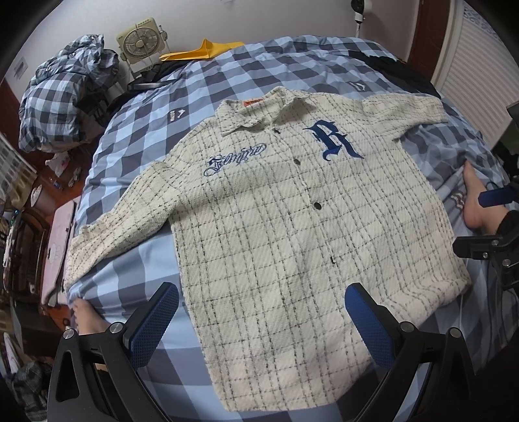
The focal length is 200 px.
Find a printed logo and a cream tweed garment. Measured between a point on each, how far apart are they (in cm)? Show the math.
Printed logo: at (217, 161), depth: about 42.5 cm
Cream tweed garment: at (292, 197), depth: about 37.6 cm
Gap across the image: about 18.2 cm
Depth gap = 42.5 - 37.6 = 4.9 cm
Distance = sqrt(gap across the image^2 + depth gap^2) = sqrt(18.2^2 + 4.9^2) = 18.8 cm
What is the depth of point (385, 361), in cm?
5.8
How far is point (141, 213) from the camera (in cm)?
38.6
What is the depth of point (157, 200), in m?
0.399
